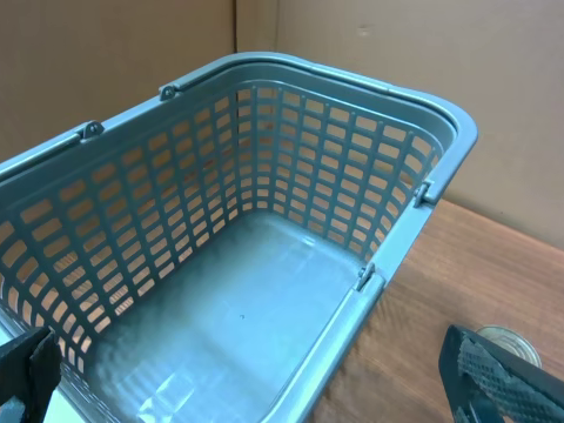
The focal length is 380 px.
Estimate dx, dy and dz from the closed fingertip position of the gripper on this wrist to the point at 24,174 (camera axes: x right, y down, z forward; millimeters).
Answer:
(-208, -65, 207)

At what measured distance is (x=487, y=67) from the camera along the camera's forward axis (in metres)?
0.60

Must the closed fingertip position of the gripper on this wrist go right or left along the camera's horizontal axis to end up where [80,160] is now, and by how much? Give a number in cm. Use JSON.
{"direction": "left", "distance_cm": 18.0}

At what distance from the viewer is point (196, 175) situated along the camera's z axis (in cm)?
49.3

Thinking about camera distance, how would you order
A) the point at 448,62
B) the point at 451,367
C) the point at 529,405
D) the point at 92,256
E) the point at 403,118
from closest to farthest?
the point at 529,405
the point at 451,367
the point at 92,256
the point at 403,118
the point at 448,62

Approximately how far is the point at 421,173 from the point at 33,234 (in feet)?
1.30

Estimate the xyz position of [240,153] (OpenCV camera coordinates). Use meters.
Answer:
(-0.062, -0.084, 0.551)

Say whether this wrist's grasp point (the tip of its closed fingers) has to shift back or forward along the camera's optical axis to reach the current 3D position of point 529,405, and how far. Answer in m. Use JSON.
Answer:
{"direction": "back", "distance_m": 0.026}

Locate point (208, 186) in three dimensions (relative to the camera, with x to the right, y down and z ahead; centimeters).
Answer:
(-10.2, -3.5, 52.2)

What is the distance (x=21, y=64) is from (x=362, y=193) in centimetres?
45.3

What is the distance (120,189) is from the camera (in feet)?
1.29

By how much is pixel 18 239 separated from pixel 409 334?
18.58 inches

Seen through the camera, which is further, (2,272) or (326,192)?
(326,192)

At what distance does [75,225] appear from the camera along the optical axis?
360 millimetres

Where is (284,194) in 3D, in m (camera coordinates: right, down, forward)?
(0.003, -0.027, 0.596)

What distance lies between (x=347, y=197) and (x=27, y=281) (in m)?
0.40

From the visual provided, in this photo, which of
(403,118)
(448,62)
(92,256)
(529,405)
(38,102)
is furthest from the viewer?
(448,62)

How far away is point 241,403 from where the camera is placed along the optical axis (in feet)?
1.36

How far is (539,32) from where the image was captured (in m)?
0.54

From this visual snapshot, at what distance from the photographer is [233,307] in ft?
1.65

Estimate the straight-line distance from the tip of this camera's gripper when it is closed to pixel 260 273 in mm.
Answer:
455

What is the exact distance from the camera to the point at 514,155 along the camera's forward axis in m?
0.64

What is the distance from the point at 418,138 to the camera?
42.6 centimetres

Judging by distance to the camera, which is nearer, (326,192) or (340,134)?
(340,134)

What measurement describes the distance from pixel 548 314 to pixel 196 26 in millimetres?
688

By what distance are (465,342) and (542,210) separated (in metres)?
0.69

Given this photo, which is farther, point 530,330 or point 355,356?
point 530,330
